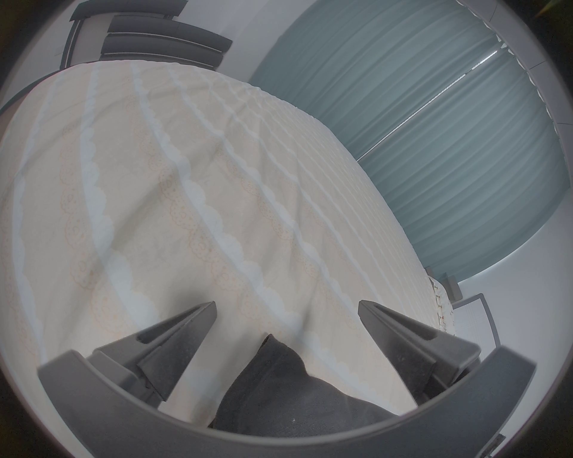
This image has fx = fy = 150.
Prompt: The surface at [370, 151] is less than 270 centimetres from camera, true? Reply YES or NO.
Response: YES

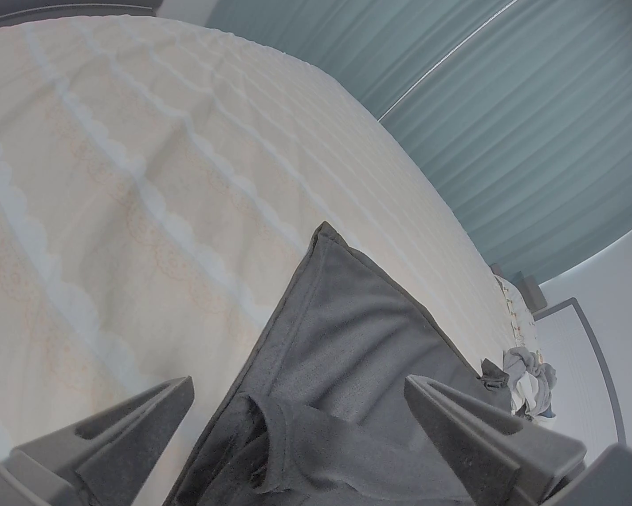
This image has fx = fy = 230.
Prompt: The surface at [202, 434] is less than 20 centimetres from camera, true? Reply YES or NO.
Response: YES

